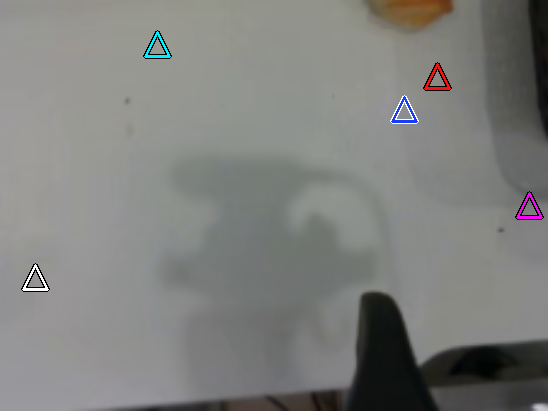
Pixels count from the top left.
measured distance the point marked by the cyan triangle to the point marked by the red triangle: 212mm
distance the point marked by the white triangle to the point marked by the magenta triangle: 381mm
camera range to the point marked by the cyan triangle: 398mm
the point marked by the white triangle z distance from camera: 403mm
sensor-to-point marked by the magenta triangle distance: 405mm
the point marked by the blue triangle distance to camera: 401mm
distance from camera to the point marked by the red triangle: 401mm
